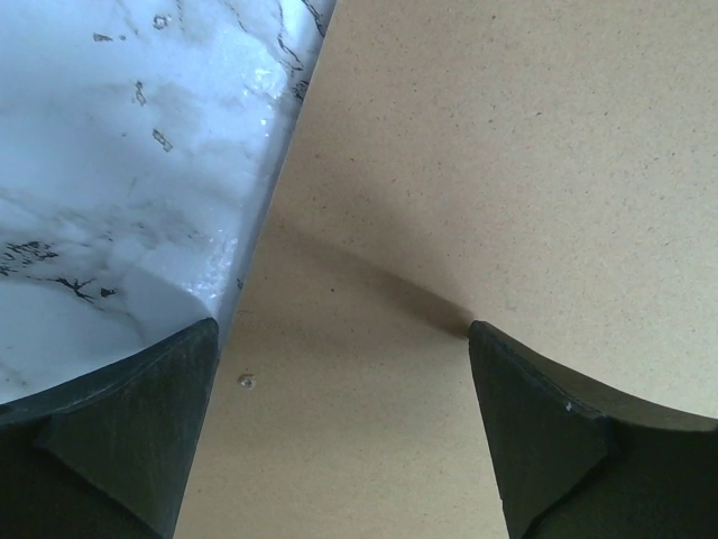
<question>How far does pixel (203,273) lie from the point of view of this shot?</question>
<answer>142 mm</answer>
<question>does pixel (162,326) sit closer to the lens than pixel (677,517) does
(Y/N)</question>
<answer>N</answer>
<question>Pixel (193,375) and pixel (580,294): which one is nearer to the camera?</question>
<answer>pixel (193,375)</answer>
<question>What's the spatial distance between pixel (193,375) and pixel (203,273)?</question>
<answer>33 mm</answer>
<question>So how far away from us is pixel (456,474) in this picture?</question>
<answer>179 mm</answer>
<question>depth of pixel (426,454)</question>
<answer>174 mm</answer>
